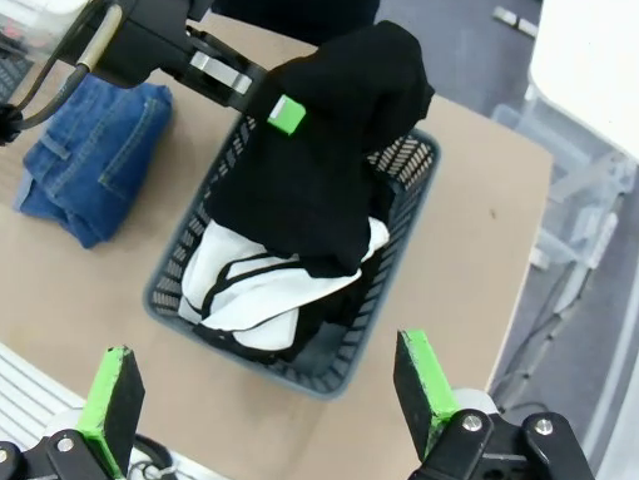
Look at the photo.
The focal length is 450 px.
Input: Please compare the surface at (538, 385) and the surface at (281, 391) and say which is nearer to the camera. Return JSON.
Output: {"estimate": "surface at (281, 391)"}
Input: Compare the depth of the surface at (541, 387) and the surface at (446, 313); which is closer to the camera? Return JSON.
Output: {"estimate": "surface at (446, 313)"}
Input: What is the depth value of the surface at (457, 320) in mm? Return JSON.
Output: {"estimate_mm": 571}
